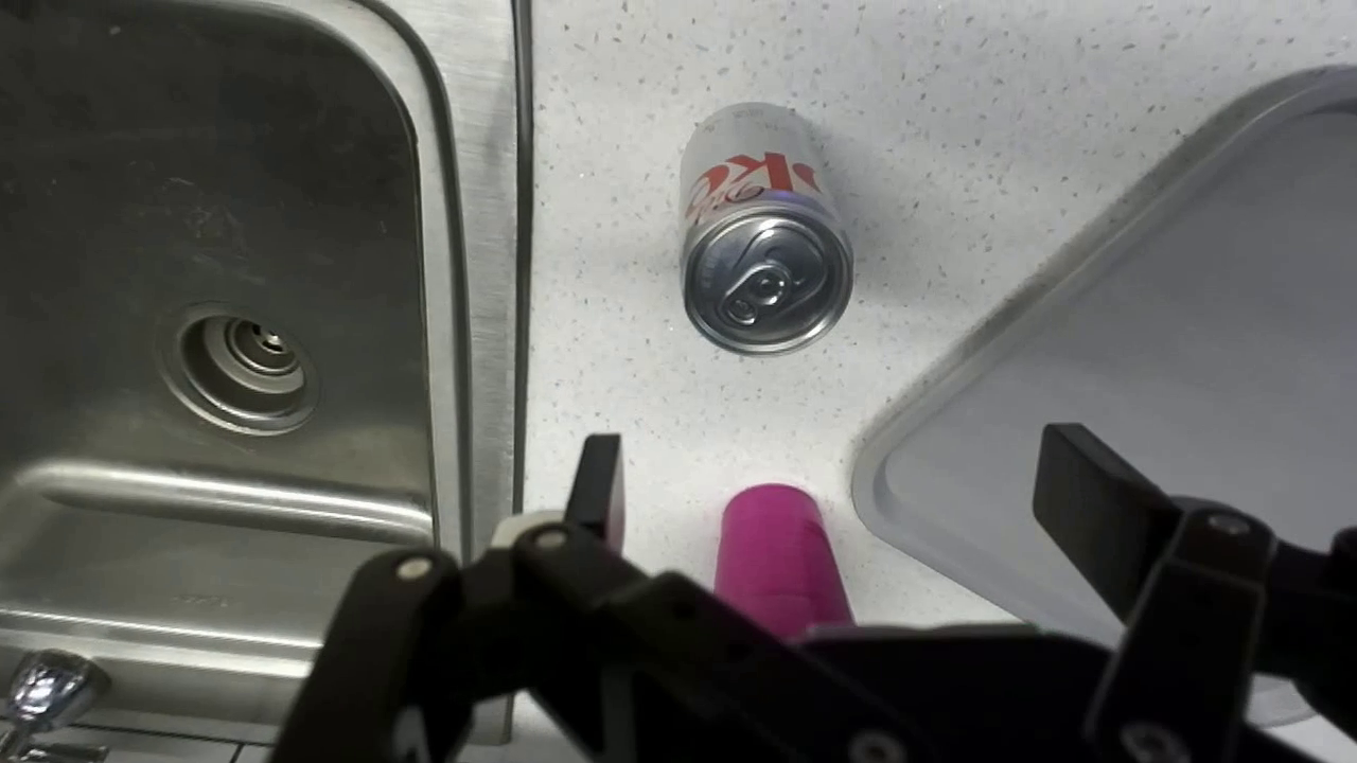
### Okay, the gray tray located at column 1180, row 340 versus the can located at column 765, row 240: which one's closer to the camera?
The can, it seems.

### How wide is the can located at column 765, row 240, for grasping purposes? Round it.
My estimate is 2 inches.

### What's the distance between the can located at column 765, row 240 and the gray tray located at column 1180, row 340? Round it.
Just about 10 inches.

